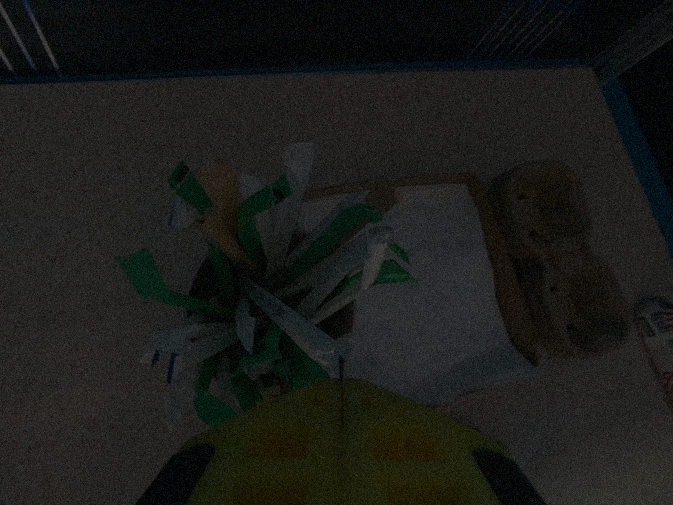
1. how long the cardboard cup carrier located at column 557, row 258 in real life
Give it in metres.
0.211 m
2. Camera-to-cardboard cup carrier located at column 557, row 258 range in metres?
0.431 m
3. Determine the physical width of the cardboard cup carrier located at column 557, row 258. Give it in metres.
0.087 m
